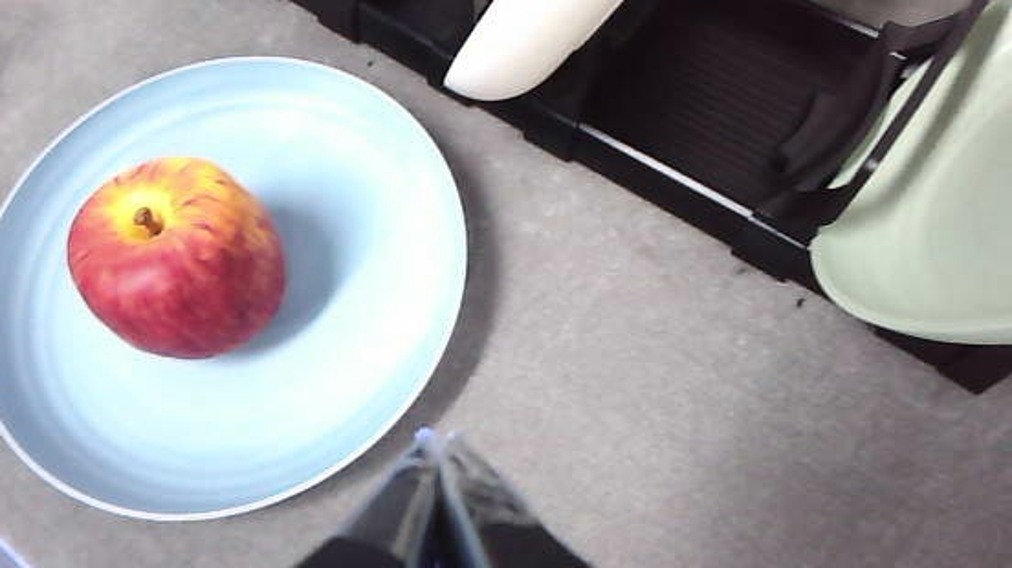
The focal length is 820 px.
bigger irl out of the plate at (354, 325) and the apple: the plate
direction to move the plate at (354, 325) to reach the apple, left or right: left
